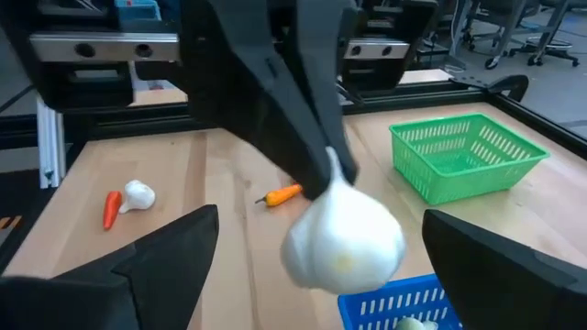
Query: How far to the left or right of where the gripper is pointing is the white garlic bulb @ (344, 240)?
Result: right 0.1 inches
